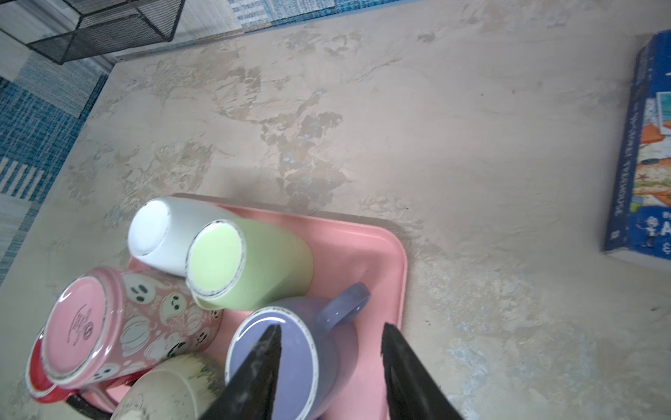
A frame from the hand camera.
Query: Which would a vertical shutter slit moving right-to-left across the frame expose last, the pink mug near (127, 320) or the purple mug near (320, 342)?
Options: the purple mug | the pink mug
Result: the pink mug
Query: Starting from the middle of the photo, should the arm slide right or left to touch the pink mug near (127, 320)?
Options: left | right
Result: left
Query: Relative to the green mug near (250, 266), does the gripper go toward or away from it when sliding slightly left in the camera's view?
Options: toward | away from
Result: toward
